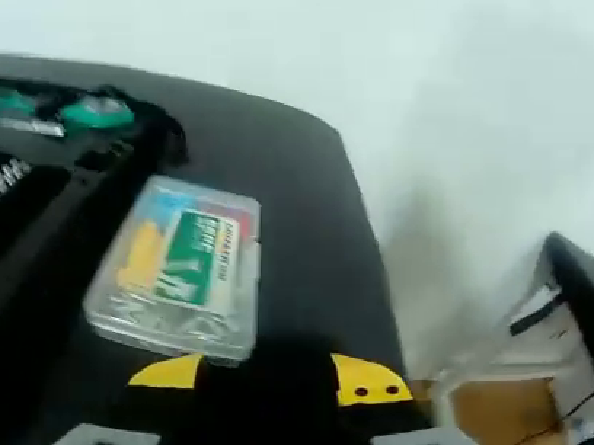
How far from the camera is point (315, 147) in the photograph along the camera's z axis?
0.365 m

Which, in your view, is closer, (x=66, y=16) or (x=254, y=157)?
(x=254, y=157)

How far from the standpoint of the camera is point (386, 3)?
391 millimetres

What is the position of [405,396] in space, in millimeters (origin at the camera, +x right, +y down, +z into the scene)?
(33, 52, 77)

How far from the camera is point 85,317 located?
0.107 m

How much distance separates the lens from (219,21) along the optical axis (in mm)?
414

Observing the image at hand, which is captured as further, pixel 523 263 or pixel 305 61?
pixel 523 263

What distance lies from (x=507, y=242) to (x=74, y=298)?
86.9cm

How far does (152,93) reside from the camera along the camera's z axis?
33.1 cm

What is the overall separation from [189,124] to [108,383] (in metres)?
0.263

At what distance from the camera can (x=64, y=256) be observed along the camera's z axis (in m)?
0.108

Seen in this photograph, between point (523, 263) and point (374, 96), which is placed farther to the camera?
point (523, 263)

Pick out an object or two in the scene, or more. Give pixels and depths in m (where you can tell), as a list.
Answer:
- clear plastic parts case [179, 265]
- cardboard box [492, 419]: 0.832 m

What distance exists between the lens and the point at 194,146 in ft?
0.843

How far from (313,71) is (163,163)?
35.7cm

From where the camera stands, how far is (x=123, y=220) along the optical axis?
0.495 ft

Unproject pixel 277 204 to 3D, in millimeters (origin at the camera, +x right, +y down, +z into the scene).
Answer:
(-15, -14, 234)

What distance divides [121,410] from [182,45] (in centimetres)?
53.5
